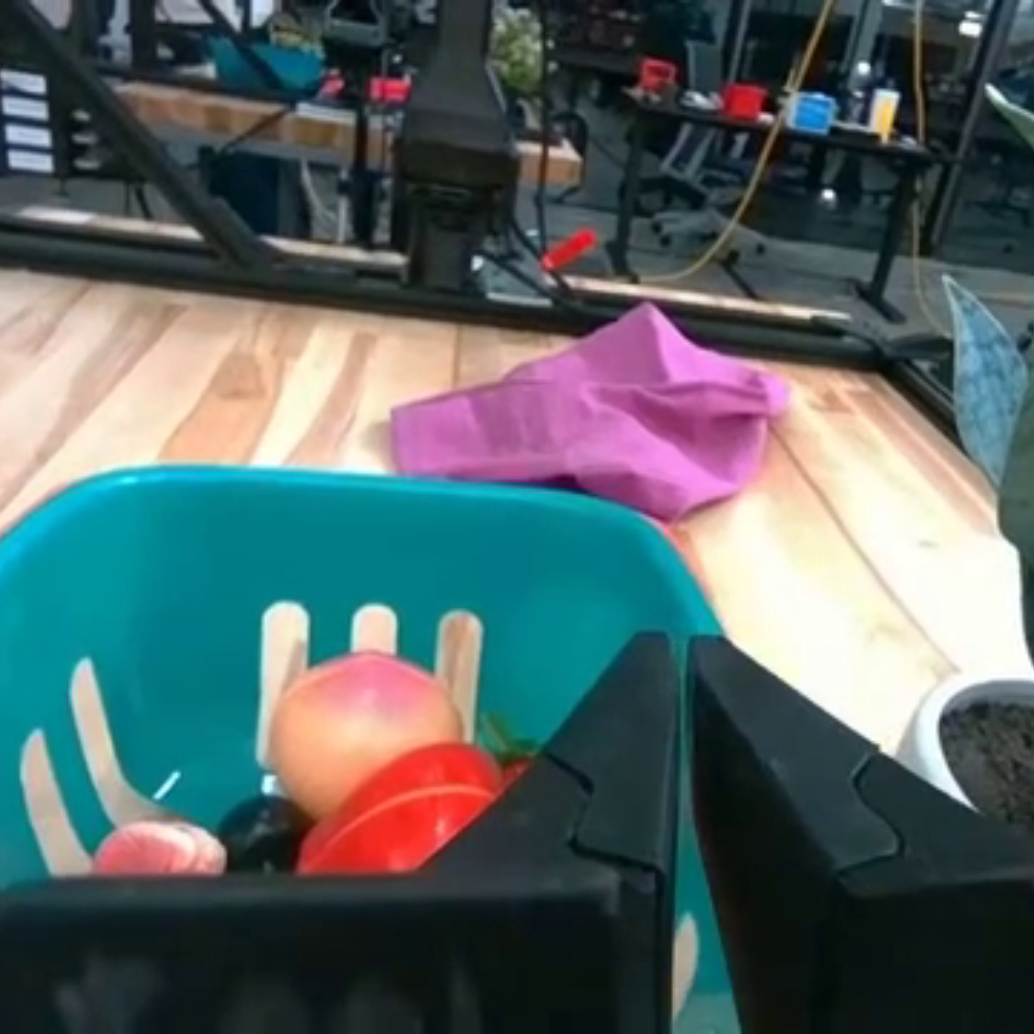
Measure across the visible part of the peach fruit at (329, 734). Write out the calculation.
Physical span: about 5.0 cm
Endpoints: (270, 769), (432, 676)
Apparent span = sqrt((432 - 270)^2 + (769 - 676)^2) = 187 px
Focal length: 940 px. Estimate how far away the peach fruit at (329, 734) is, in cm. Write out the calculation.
Distance from the camera = focal length * physical span / apparent span = 940 * 5.0 / 187 = 25.1 cm
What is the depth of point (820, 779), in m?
0.070
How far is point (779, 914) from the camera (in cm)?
6.9
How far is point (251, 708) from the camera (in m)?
0.291
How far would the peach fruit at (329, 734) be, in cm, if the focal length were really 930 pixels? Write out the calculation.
Distance from the camera = focal length * physical span / apparent span = 930 * 5.0 / 187 = 24.9 cm
